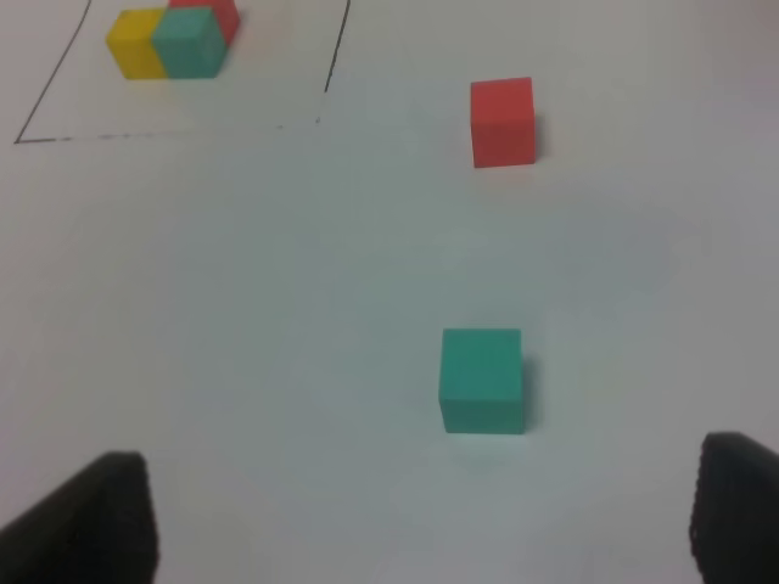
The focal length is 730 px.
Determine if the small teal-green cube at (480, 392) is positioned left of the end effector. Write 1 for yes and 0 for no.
0
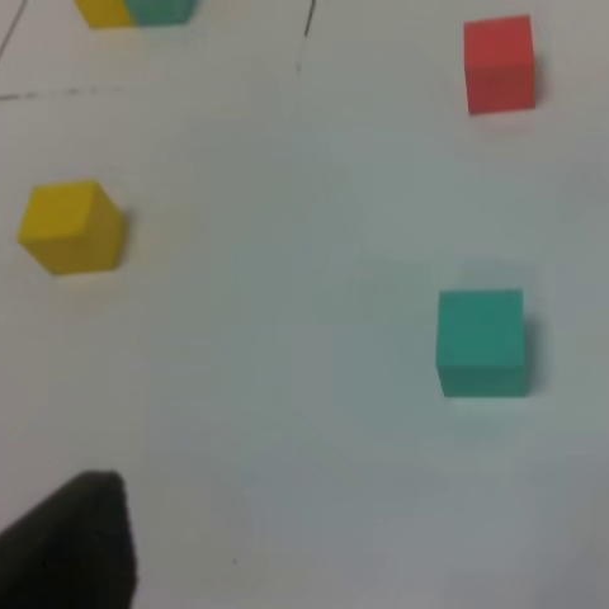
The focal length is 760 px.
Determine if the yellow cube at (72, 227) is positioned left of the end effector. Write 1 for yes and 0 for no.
1
